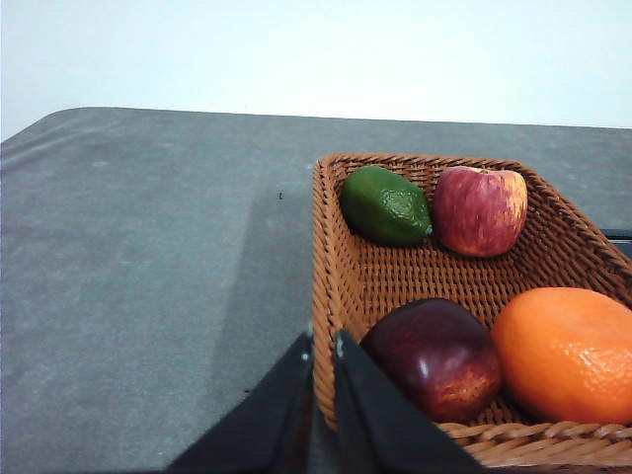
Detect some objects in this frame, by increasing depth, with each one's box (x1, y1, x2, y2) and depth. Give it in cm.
- dark purple fruit: [360, 298, 501, 422]; 20.0 cm
- orange fruit: [491, 287, 632, 424]; 20.7 cm
- brown wicker basket: [313, 152, 632, 467]; 32.6 cm
- red apple: [433, 166, 527, 257]; 33.2 cm
- green avocado: [340, 165, 432, 246]; 35.2 cm

